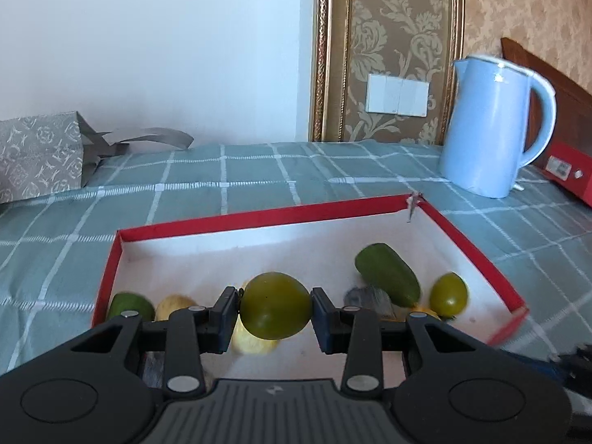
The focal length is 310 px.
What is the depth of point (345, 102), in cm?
63.2
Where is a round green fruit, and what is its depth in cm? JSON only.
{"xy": [276, 305], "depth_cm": 13.0}
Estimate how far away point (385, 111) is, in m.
0.66
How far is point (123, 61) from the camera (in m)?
0.57
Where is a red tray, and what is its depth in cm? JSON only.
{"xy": [459, 244], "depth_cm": 26.3}
